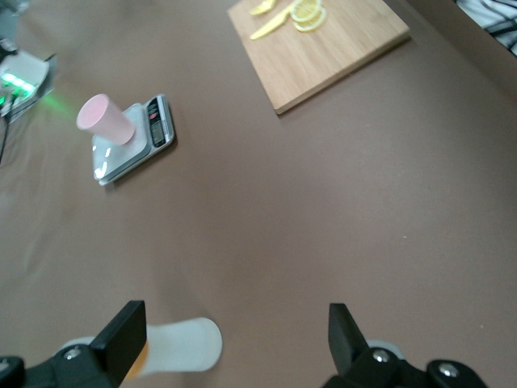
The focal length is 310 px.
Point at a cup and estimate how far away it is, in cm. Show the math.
Position in the image: (106, 119)
Opposite edges: (100, 136), (114, 103)
Apparent size = sqrt((114 - 100)^2 + (136 - 103)^2) = 36 px
Real size ≈ 6.8 cm
Depth = focal length * real size / apparent size = 310 * 6.8 / 36 = 58.6 cm
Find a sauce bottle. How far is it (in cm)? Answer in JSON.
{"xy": [181, 346], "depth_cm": 38.0}
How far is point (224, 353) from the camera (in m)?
0.432
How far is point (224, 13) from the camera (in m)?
0.727
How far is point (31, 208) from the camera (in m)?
0.787
